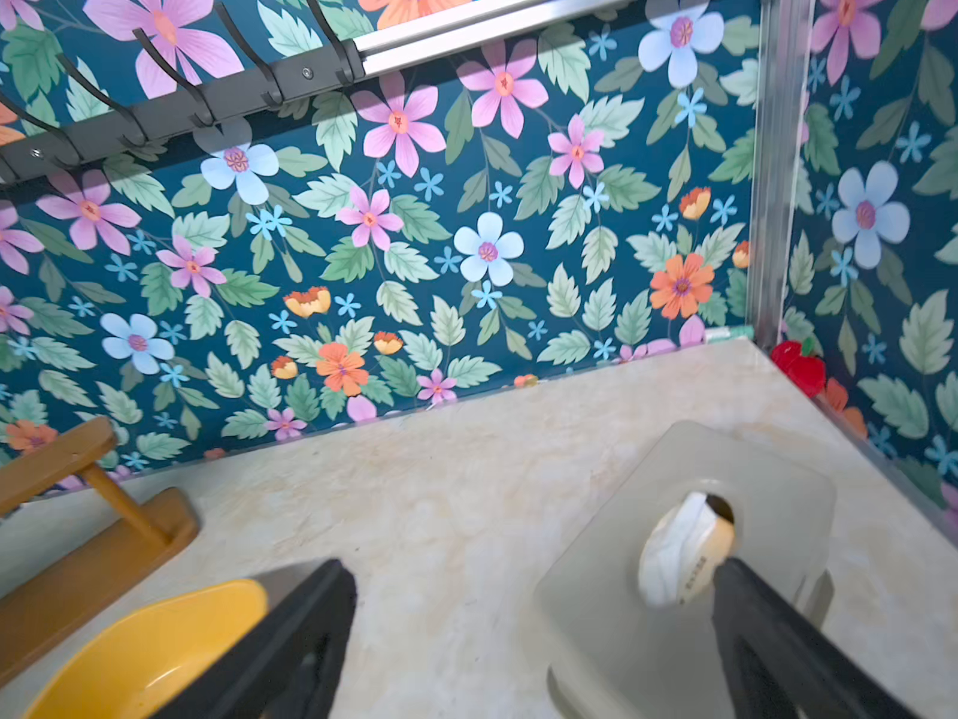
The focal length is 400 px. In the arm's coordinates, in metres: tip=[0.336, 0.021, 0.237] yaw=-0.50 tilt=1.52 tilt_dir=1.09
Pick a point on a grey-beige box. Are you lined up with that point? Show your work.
Grey-beige box: pixel (643, 624)
Where the gripper would land if lowered vertically: below the image
Offset right in the image: about 0.035 m
Offset up in the image: about 0.060 m
Image right, in the arm's axes = (cos(yaw), sin(yaw)) = (cos(-0.50), sin(-0.50)) = (0.878, -0.479)
Image up, in the arm's axes = (-sin(yaw), cos(yaw)) = (0.479, 0.878)
Move = offset right * image right + offset up * image up = 0.035 * (0.878, -0.479) + 0.060 * (0.479, 0.878) = (0.059, 0.036) m
Goal = tip + move = (0.336, 0.021) + (0.059, 0.036) = (0.395, 0.057) m
Length of the move = sqrt(0.059^2 + 0.036^2) = 0.069 m
Lined up (within 0.02 m)? 0.069 >= 0.02, so no
